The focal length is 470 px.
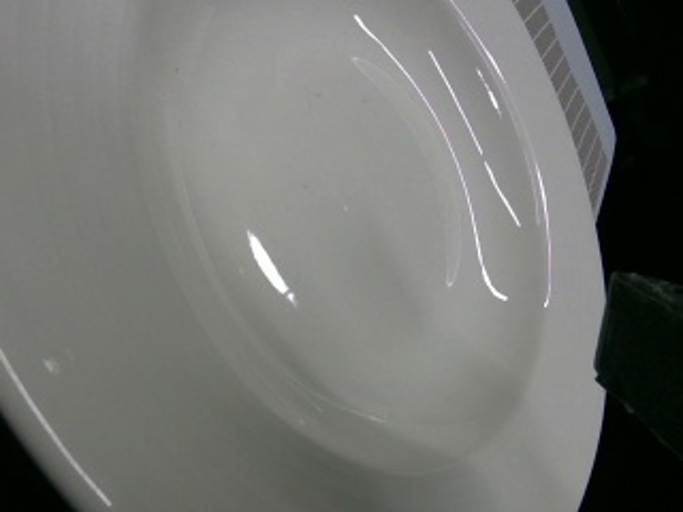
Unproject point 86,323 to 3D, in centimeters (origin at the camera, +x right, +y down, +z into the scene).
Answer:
(-3.4, 0.9, 6.1)

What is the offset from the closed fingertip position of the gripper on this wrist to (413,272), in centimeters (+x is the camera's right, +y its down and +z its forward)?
(1.8, -0.1, 4.0)

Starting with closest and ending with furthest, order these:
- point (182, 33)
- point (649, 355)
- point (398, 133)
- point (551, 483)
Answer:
point (649, 355) → point (182, 33) → point (551, 483) → point (398, 133)

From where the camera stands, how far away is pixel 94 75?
2.81 inches

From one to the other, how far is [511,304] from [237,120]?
113mm

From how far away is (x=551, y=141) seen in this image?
191 millimetres

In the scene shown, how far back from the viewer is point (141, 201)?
0.075 m

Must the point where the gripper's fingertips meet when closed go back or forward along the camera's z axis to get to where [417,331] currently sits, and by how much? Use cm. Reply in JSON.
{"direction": "forward", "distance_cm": 3.3}

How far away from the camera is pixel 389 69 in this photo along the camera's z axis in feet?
0.533

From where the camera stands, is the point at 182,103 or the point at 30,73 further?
the point at 182,103

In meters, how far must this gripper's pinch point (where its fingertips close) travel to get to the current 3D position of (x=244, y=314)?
0.030

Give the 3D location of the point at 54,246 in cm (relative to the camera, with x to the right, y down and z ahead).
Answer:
(-3.8, -0.1, 6.0)

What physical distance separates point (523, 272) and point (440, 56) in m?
0.086

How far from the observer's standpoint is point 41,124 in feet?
0.205

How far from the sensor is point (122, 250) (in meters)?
0.069

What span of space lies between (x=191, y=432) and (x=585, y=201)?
0.598ft

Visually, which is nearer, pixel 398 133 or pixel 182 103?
pixel 182 103

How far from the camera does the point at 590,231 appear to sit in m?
0.190

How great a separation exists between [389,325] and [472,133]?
0.088 meters

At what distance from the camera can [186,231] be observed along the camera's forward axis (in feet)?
0.298

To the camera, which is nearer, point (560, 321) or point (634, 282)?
point (634, 282)

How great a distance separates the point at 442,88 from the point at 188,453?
6.08 inches

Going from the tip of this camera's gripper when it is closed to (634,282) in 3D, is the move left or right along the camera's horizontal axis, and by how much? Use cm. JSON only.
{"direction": "right", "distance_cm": 4.5}

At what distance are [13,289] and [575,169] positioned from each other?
7.88 inches

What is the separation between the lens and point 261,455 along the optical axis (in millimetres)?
78

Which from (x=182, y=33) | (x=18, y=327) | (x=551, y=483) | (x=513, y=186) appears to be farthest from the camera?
(x=513, y=186)

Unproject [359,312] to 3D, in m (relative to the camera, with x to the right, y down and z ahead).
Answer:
(0.005, 0.016, 0.133)
